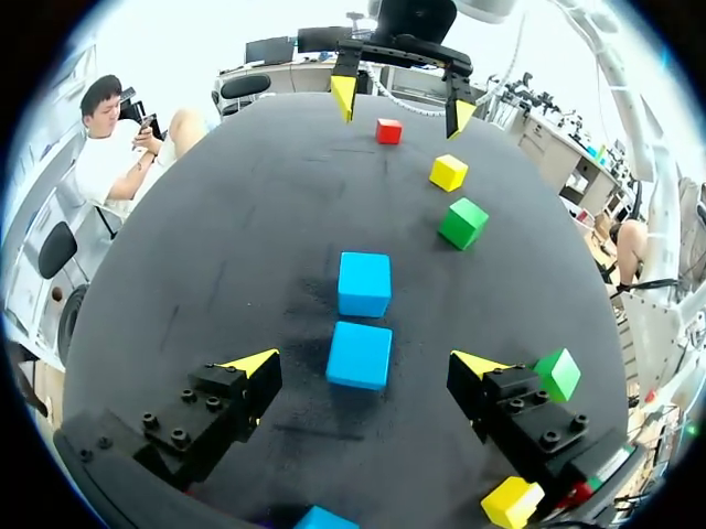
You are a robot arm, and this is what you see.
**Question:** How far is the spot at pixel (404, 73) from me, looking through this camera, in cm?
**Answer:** Its depth is about 188.6 cm.

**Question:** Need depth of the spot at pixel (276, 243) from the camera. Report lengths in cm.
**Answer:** 18.2 cm or so.

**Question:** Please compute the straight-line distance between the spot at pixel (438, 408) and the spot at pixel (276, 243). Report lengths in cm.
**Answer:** Roughly 17.2 cm.

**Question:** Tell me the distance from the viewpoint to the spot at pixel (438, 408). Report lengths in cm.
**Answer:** 12.1 cm from the camera.

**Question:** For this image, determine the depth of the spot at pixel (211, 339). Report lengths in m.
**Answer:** Around 0.130 m.

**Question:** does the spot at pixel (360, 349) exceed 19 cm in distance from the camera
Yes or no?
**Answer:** No.

